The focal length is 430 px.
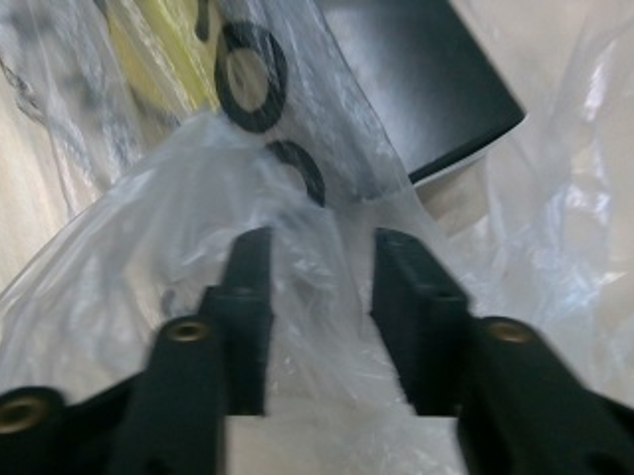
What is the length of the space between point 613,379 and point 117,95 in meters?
0.19

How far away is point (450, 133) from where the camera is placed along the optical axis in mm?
107

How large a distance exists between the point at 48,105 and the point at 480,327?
15.9 cm

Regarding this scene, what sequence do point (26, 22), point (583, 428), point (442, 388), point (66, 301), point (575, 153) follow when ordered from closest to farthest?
point (583, 428)
point (442, 388)
point (66, 301)
point (26, 22)
point (575, 153)

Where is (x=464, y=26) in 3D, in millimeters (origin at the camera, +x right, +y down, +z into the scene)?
(37, -53, 110)

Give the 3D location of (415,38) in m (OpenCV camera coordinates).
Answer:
(0.024, -0.050, 0.109)

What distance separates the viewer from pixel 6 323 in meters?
0.13

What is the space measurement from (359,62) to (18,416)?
0.331 ft

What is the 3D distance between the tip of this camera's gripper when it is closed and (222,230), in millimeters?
38

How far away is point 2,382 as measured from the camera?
0.12 meters

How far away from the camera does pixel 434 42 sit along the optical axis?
11.0 cm

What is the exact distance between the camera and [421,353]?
75 millimetres

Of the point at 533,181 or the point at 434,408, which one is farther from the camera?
the point at 533,181

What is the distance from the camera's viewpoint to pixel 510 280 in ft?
0.51

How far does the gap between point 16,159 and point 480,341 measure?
0.523 ft

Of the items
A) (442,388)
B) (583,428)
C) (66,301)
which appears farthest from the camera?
(66,301)

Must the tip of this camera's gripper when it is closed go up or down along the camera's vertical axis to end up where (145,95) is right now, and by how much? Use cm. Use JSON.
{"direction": "up", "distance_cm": 5.5}

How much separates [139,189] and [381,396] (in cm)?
10.0

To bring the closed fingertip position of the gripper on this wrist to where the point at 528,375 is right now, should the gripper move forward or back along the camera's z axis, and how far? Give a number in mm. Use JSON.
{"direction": "back", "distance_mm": 54}

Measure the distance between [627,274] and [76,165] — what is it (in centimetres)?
20.3

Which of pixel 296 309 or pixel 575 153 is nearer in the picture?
pixel 296 309

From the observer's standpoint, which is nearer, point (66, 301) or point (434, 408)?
point (434, 408)

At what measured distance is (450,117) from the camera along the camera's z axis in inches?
4.24

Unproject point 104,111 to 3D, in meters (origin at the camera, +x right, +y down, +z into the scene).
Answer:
(-0.075, -0.045, 0.147)

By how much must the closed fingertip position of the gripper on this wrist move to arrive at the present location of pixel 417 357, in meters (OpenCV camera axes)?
(0.016, 0.014, -0.037)

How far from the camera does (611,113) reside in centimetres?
17.5

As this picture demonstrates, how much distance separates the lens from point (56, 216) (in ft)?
0.47
